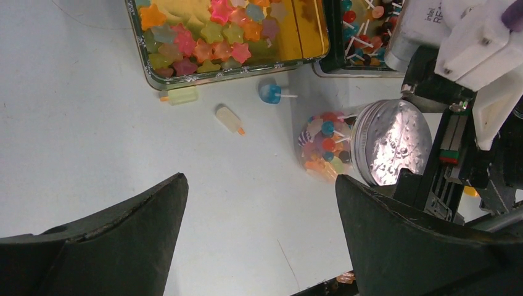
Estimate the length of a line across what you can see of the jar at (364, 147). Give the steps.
Actual size ≈ 12.8 cm
Opposite edges: (300, 161), (430, 133)
Apparent size = sqrt((430 - 300)^2 + (161 - 133)^2) = 133 px
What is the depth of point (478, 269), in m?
0.052
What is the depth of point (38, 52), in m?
0.206
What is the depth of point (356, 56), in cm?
31.5
